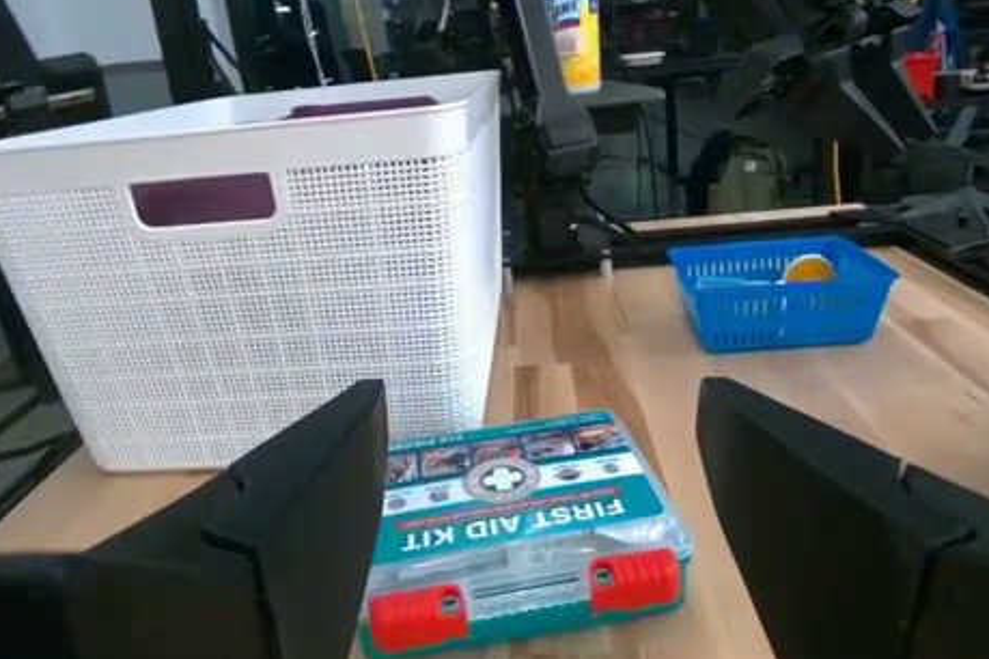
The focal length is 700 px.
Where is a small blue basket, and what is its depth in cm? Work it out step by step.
Location: (765, 315)
Endpoints: (683, 301), (891, 285)
Apparent size = √((891 - 683)² + (301 - 285)²) = 209 px
True size ≈ 14.9 cm
Distance = focal length × true size / apparent size = 700 × 14.9 / 209 = 49.9 cm
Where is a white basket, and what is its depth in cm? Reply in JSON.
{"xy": [214, 319], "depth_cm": 40.9}
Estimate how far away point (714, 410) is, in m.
0.100
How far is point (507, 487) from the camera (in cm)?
33.0
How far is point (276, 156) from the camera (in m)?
0.367
